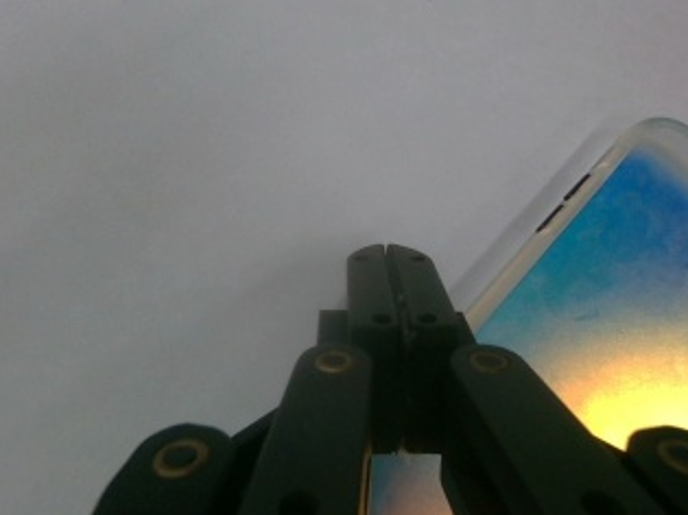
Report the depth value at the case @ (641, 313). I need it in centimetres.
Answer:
12.3 centimetres
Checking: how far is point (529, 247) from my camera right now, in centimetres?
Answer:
12.4 centimetres
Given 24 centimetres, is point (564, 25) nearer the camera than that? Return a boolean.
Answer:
true
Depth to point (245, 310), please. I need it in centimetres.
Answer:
10.8 centimetres
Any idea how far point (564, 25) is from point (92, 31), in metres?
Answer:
0.138 metres
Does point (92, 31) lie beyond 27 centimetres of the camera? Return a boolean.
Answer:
false
